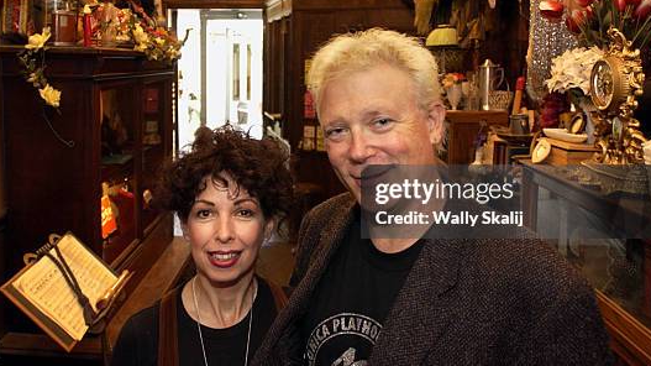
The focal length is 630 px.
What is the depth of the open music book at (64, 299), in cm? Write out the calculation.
Endpoints: (126, 270), (61, 347)
Actual span: about 23.9 cm
Span in the image = sqrt((126 - 61)^2 + (347 - 270)^2) = 101 px
Depth = focal length * actual span / span in the image = 630 * 23.9 / 101 = 149.1 cm
